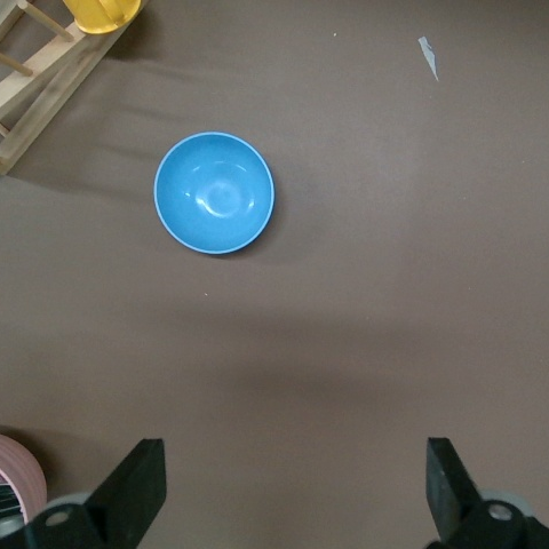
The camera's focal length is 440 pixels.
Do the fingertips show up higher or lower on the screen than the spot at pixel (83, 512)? higher
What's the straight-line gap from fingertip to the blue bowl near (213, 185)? approximately 424 mm
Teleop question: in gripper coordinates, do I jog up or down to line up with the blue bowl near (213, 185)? up
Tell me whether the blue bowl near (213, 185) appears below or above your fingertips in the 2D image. above
